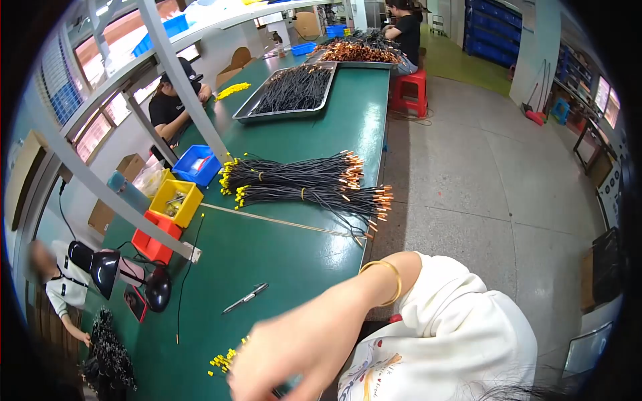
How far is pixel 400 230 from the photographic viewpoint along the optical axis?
120.3 centimetres

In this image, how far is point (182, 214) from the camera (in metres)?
0.50

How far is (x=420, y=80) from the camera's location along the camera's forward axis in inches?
57.04

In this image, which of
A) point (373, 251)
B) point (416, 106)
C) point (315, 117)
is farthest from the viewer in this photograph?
point (416, 106)

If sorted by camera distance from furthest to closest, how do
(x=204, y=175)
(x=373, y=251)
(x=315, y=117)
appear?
1. (x=373, y=251)
2. (x=315, y=117)
3. (x=204, y=175)

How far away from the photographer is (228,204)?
0.55m

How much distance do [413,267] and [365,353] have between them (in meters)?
0.27

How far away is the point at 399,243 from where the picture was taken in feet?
3.81

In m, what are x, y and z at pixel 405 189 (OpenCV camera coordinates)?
(0.601, -0.118, 1.359)

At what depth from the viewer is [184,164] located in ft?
2.25

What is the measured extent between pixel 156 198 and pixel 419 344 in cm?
81.6

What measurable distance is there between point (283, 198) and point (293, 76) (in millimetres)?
651

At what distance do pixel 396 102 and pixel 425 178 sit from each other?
0.90 meters

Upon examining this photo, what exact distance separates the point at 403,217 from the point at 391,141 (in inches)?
27.96

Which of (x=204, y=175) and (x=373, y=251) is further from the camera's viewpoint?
(x=373, y=251)

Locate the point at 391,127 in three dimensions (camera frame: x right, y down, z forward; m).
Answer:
(0.647, -0.705, 1.684)

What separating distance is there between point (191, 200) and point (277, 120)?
417mm

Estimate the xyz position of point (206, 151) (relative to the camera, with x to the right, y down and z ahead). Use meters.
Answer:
(-0.448, -0.214, 0.706)

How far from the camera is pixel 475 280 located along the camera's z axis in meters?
0.20

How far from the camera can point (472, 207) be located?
3.987 feet

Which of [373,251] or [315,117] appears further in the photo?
[373,251]

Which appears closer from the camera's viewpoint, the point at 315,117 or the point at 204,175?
the point at 204,175

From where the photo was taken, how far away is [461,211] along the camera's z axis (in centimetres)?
119.9
